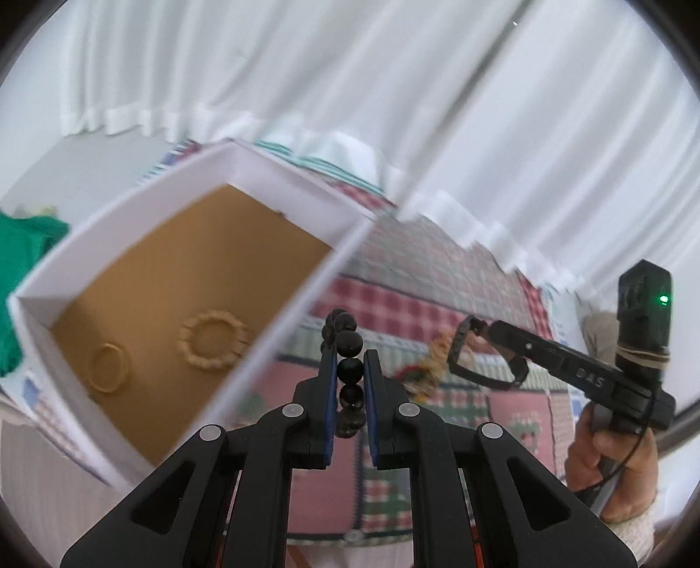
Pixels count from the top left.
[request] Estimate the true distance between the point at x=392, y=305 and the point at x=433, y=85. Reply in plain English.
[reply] Measured point to point, the point at x=392, y=305 and the point at x=433, y=85 are 0.458 m apart.
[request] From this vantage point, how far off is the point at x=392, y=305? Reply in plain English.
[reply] The depth of the point at x=392, y=305 is 0.455 m.
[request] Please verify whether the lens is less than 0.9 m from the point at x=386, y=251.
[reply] yes
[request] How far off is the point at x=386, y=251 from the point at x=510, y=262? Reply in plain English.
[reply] The point at x=386, y=251 lies at a distance from the point at x=510, y=262 of about 0.387 m.
